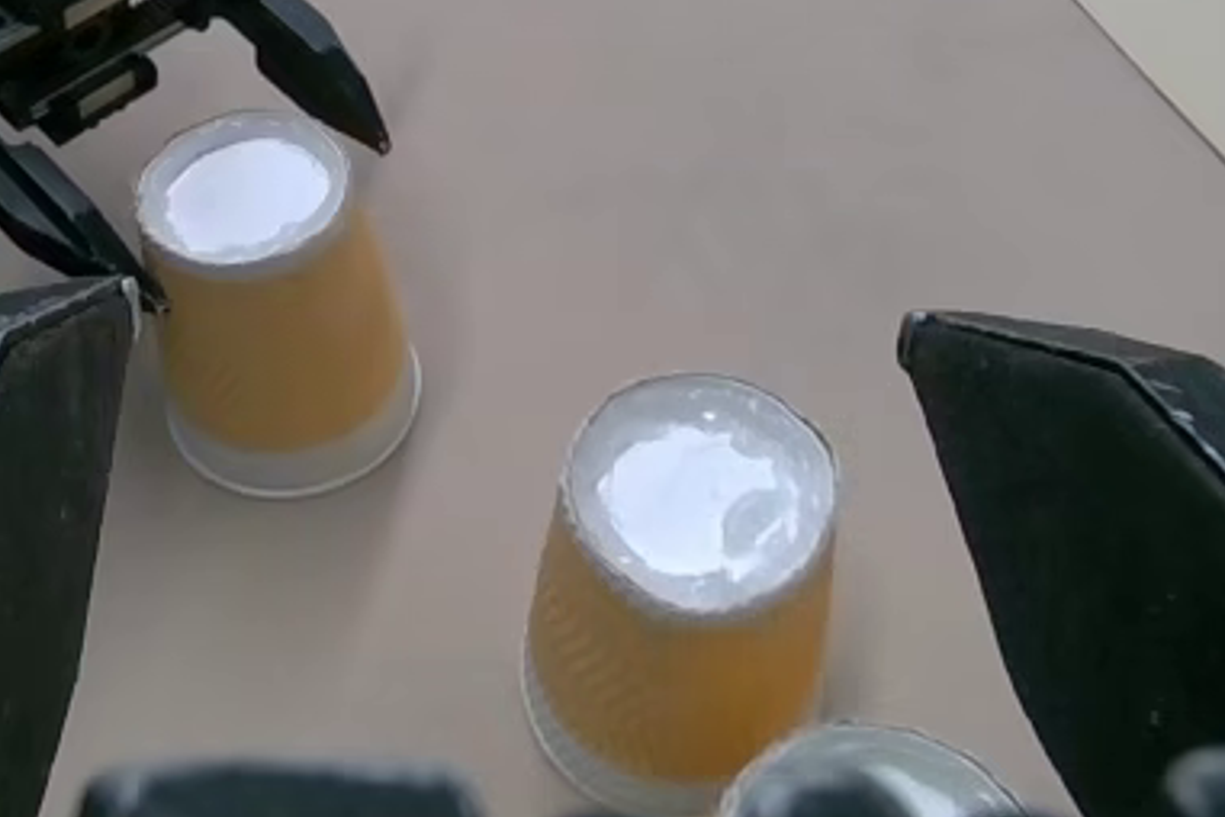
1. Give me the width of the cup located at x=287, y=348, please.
Looks like 0.059 m.
